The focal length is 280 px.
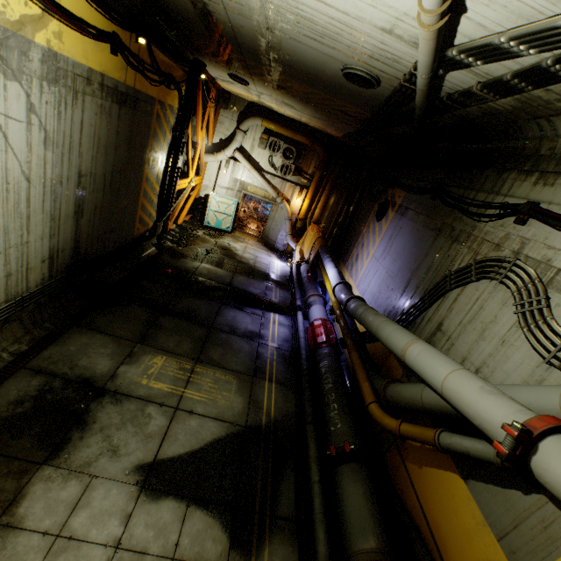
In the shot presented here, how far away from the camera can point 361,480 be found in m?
4.93

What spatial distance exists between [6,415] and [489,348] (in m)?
7.90

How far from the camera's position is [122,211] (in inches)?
334

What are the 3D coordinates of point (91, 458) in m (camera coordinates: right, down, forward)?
(-3.01, 2.84, 4.47)

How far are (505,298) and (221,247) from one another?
12362 mm

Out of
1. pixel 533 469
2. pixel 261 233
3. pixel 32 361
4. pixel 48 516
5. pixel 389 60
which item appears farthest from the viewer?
pixel 261 233

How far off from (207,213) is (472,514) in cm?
1597

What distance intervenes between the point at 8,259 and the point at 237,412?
208 inches

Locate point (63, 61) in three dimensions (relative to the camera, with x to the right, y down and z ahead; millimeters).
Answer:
(-3707, -3737, 4793)

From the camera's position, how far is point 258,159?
16.3 m

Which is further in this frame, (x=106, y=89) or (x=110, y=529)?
(x=106, y=89)

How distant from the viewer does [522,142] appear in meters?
5.16

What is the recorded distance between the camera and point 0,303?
521 cm

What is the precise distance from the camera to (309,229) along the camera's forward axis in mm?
15945

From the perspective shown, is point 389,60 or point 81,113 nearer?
point 389,60

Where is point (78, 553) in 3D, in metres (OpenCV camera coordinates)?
(-2.55, 3.44, 3.54)

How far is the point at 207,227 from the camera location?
662 inches

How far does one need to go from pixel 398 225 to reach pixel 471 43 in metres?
5.92

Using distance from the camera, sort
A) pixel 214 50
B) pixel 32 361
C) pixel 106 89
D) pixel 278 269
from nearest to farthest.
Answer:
pixel 32 361 < pixel 106 89 < pixel 214 50 < pixel 278 269

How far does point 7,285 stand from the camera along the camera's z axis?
522cm

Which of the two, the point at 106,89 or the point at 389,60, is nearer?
the point at 389,60

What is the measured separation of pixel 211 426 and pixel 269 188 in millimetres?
13467

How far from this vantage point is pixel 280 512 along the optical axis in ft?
15.6
